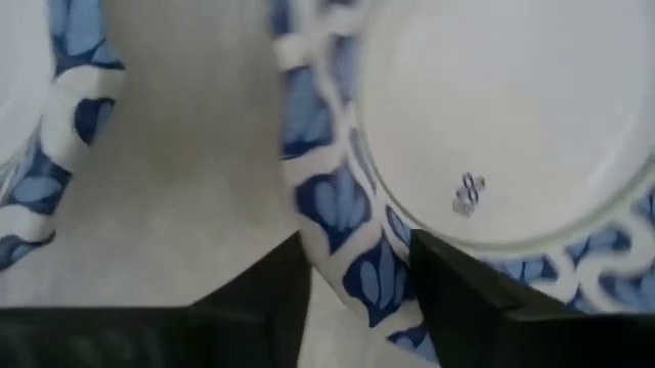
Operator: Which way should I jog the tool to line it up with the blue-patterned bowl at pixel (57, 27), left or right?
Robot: left
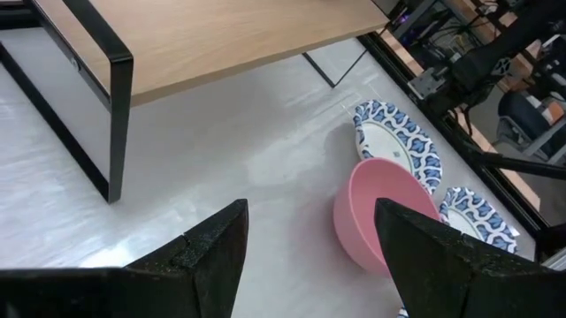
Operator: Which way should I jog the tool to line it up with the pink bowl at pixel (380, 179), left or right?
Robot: right
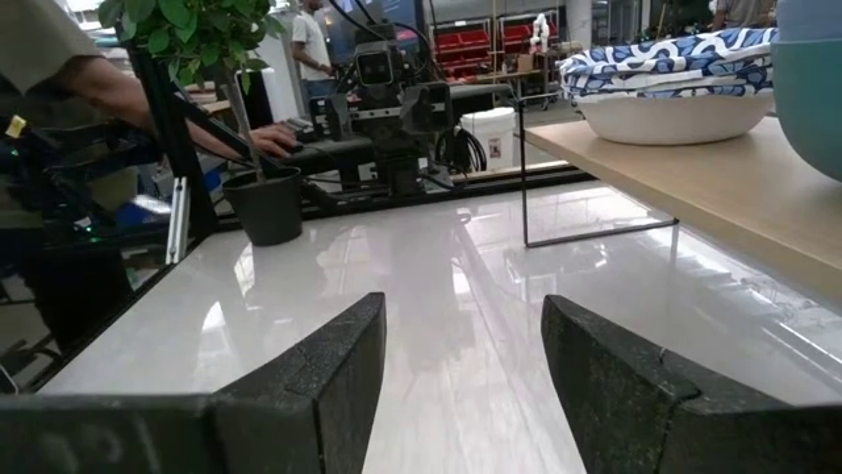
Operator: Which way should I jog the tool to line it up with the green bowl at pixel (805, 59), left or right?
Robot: right
